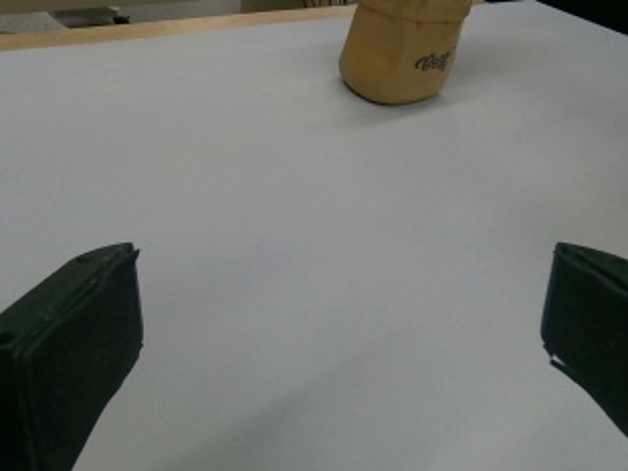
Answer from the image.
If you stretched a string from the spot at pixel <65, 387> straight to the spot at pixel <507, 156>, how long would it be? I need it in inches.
11.4 inches or so.
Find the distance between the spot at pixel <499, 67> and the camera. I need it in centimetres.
41.5 centimetres from the camera.
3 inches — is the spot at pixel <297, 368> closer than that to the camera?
no
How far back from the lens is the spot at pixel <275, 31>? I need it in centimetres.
The camera is 41.2 centimetres from the spot at pixel <275, 31>.
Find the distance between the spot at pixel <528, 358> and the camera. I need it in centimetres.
Roughly 17.4 centimetres.
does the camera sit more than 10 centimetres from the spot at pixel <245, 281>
yes
